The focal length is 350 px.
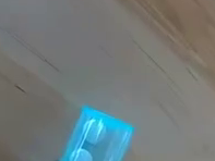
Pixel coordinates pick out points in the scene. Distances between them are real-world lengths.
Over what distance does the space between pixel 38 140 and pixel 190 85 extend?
7.2 centimetres

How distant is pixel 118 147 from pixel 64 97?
30 mm

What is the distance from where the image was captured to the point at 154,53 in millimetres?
157

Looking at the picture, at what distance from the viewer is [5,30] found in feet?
0.443

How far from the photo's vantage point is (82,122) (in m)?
0.145

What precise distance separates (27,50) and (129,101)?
0.048 metres

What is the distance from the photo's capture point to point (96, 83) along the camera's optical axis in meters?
0.149

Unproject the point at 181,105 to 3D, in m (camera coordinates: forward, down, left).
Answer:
(0.164, 0.011, -0.033)

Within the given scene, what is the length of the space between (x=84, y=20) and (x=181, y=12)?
0.043m

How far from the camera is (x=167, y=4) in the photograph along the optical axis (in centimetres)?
15.7

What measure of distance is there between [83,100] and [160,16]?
1.91 inches

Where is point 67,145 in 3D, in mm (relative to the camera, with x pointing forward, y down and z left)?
(146, 27, 17)

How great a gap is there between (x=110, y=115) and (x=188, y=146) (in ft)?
0.138

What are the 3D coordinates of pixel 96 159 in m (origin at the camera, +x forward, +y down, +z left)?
(0.143, 0.033, 0.005)

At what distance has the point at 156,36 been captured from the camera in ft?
0.514

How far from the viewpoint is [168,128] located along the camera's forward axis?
16.2 centimetres

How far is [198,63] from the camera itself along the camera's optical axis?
0.165m

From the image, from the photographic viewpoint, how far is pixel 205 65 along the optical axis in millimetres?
166
